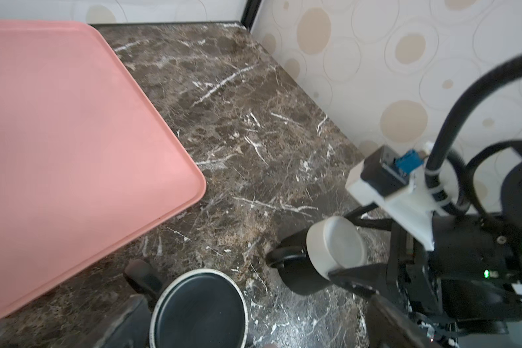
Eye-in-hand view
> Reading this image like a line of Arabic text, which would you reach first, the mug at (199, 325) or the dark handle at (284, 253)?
the dark handle
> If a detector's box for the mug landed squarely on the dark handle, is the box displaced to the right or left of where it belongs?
right
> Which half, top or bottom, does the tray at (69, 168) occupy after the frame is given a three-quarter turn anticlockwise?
top
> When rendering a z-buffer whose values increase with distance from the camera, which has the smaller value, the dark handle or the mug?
the mug
